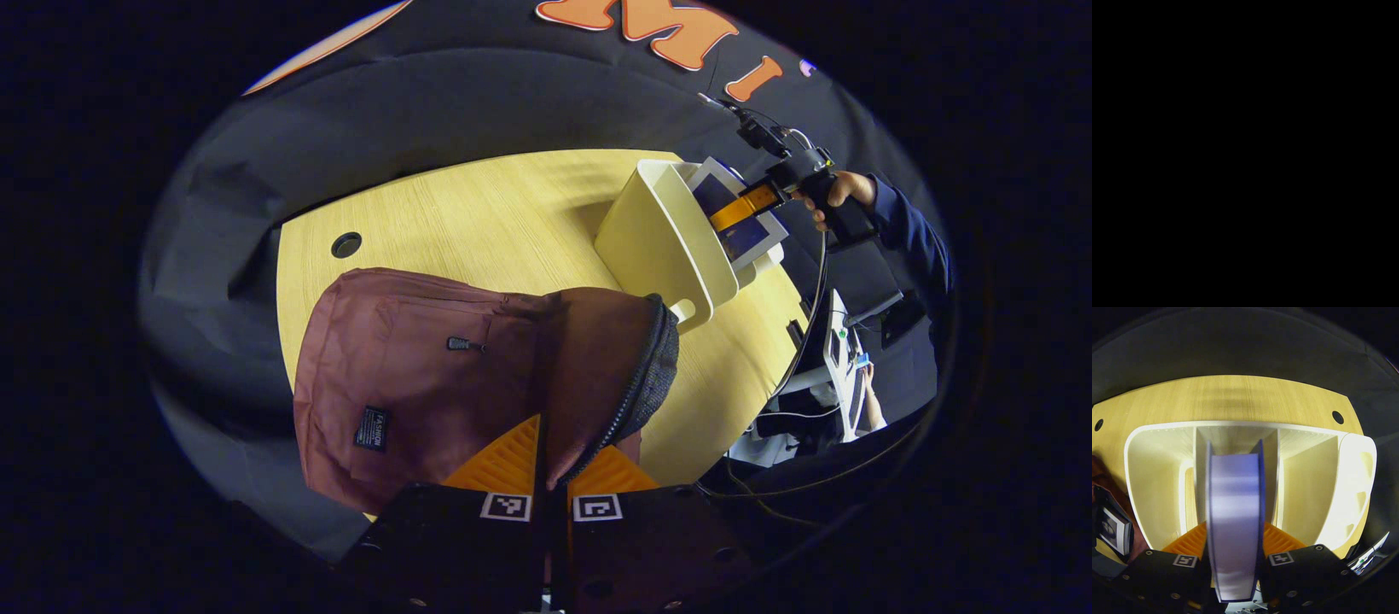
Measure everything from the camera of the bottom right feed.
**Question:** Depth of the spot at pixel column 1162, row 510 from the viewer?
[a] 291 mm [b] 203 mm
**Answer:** b

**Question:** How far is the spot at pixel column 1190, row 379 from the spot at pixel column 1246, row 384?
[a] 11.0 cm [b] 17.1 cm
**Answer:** b

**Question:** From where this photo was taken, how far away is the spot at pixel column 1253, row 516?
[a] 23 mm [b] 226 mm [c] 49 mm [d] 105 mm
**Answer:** d

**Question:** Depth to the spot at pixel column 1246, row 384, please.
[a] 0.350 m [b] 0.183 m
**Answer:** a

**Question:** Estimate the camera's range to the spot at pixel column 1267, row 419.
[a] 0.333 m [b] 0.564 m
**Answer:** a

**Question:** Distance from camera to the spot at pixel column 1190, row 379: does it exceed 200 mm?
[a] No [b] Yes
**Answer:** b

